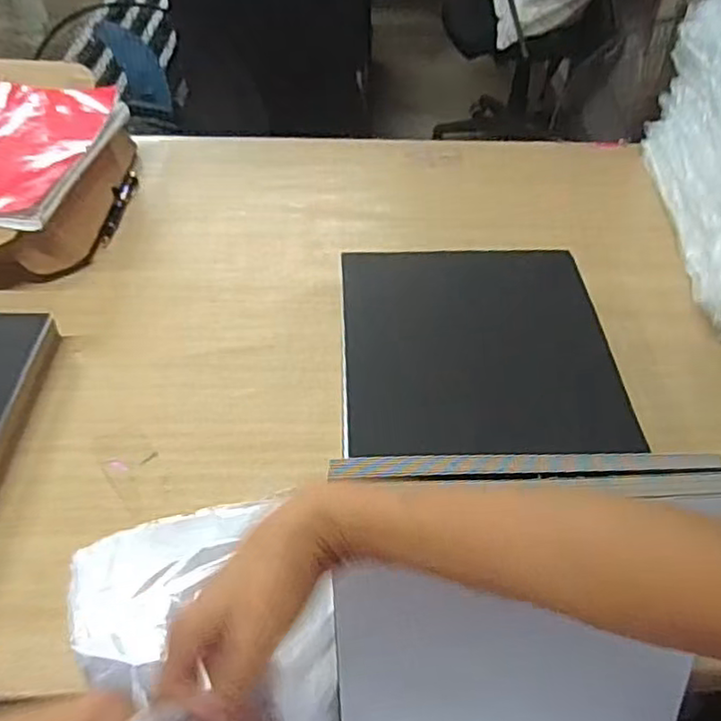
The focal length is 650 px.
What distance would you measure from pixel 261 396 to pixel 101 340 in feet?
0.665

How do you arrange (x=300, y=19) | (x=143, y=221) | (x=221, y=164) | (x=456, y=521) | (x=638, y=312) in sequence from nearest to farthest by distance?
(x=456, y=521) < (x=638, y=312) < (x=143, y=221) < (x=221, y=164) < (x=300, y=19)

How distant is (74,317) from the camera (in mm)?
789

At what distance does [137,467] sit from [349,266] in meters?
0.297

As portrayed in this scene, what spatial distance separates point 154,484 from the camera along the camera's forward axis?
2.057 ft

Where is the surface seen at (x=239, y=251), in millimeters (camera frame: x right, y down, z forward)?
(-152, -132, 885)

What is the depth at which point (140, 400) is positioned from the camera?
0.703 meters

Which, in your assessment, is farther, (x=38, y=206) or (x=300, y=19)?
(x=300, y=19)

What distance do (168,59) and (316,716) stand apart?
2517 mm

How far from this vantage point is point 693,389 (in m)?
0.669

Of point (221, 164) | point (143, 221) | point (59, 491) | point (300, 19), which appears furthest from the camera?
point (300, 19)

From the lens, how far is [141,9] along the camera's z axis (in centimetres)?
245.0

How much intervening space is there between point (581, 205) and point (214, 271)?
534 millimetres

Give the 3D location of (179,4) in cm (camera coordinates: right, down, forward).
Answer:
(-58.1, -114.6, 240.0)

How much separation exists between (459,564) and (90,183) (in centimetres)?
81.9

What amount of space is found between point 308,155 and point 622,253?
1.655ft

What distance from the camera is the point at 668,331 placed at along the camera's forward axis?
742 mm

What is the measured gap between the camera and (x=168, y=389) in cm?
71.6

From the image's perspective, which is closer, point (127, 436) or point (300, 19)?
point (127, 436)

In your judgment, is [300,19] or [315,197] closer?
[315,197]

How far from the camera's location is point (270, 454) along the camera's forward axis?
0.639 metres

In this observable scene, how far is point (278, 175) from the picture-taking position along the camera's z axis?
1029 millimetres

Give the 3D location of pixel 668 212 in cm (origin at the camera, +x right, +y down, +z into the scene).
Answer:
(44.5, -20.5, 93.2)
